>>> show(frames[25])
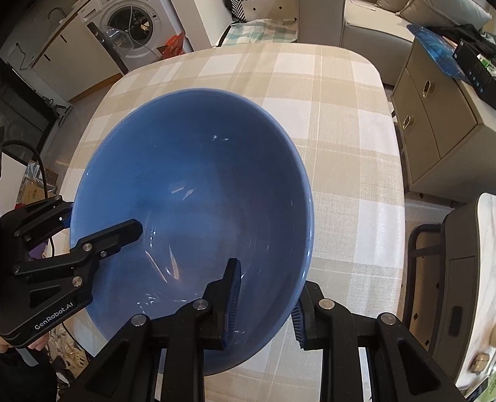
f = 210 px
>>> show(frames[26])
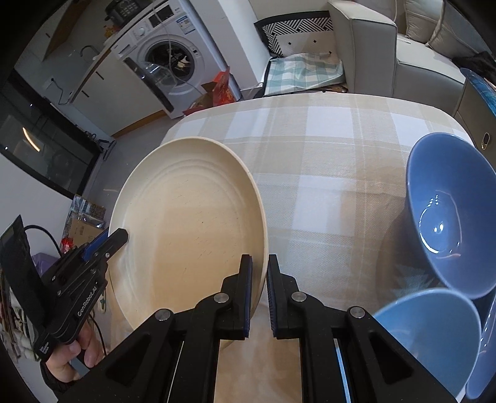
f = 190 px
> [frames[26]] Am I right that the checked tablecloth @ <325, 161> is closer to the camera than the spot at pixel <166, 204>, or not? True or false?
False.
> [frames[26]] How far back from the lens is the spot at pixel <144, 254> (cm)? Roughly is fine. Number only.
18
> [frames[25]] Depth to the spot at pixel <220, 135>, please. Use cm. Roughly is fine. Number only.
14
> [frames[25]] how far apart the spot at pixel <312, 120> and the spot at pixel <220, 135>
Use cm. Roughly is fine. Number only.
18
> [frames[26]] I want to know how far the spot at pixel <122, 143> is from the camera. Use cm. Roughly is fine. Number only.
160
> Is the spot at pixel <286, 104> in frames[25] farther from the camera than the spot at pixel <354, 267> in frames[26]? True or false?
True.
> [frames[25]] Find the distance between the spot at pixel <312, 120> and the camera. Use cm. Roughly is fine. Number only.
27
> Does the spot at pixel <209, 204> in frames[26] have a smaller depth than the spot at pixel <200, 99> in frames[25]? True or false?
False.
